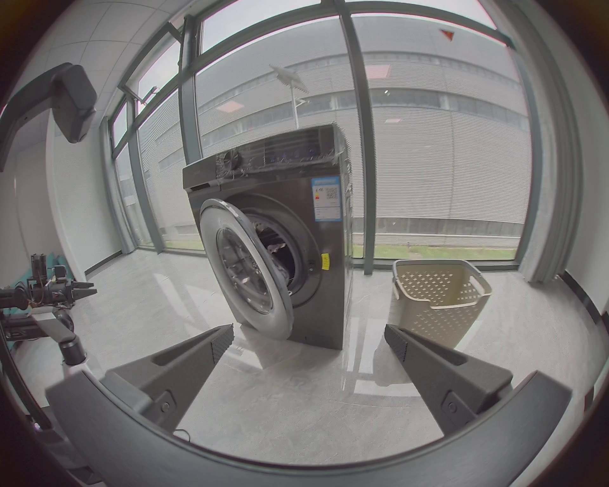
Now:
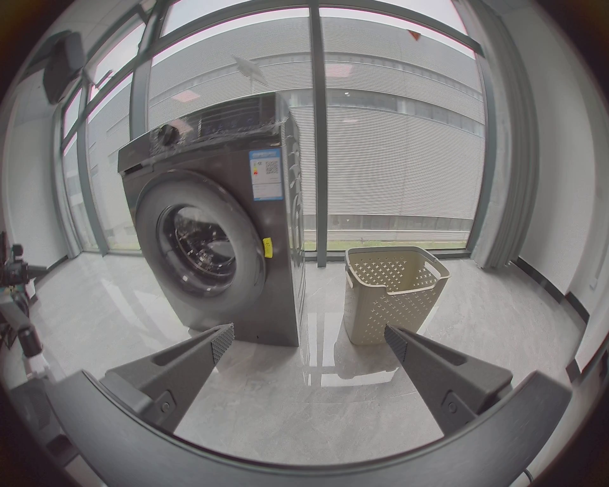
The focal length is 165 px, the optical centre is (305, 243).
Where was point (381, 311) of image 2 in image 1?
[423, 324]
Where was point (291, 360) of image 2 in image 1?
[334, 362]
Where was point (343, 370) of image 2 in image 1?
[382, 376]
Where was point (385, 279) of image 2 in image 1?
[430, 292]
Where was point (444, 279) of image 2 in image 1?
[487, 296]
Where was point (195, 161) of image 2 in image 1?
[261, 185]
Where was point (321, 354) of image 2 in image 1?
[359, 360]
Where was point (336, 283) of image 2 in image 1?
[381, 292]
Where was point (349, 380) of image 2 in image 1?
[384, 387]
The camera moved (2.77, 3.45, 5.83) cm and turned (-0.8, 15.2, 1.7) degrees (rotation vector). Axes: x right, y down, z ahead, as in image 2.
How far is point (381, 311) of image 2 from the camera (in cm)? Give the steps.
Match in image 1: (423, 324)
Lens distortion: too large to triangulate
Depth by eye ≈ 51.1 cm
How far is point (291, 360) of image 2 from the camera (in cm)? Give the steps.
Match in image 1: (334, 362)
Lens distortion: too large to triangulate
Depth by eye ≈ 57.0 cm
